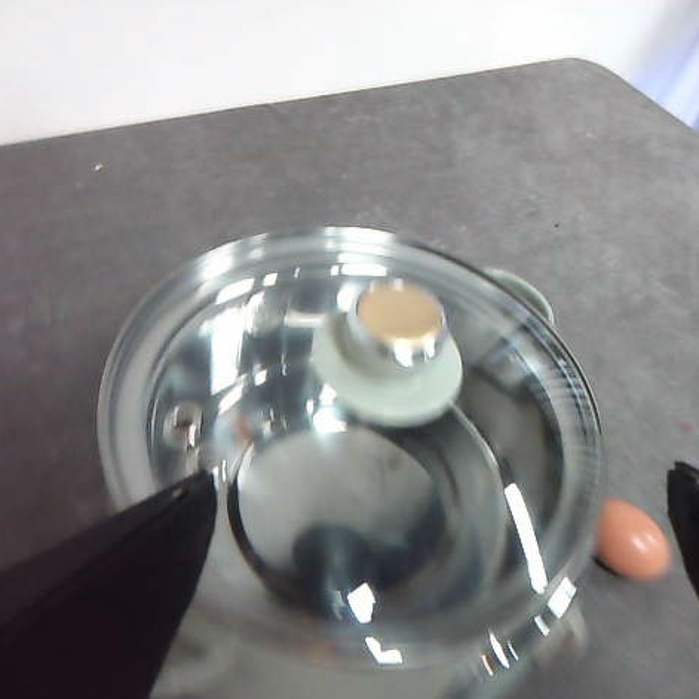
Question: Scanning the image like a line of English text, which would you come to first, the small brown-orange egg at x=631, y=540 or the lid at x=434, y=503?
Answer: The lid.

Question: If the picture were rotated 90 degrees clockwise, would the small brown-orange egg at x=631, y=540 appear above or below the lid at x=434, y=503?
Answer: Below.

